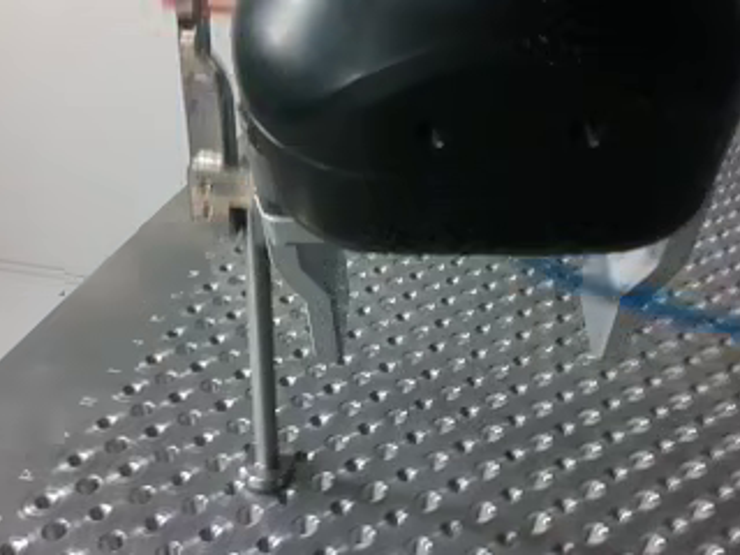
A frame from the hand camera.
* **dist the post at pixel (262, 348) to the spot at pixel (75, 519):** 0.091 meters
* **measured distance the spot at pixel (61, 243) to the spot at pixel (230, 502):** 1.445 meters
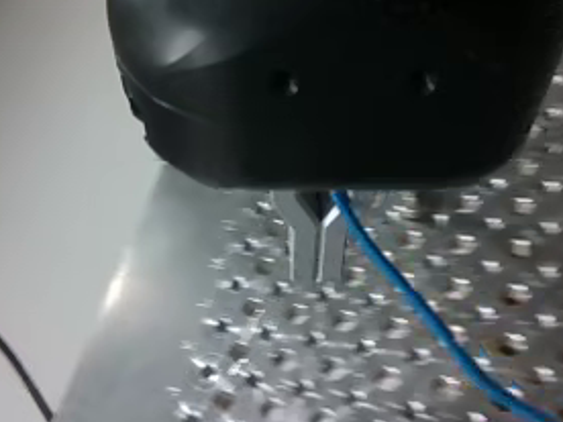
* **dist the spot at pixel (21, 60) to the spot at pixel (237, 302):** 0.265 meters
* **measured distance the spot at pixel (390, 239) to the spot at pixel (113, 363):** 0.128 meters
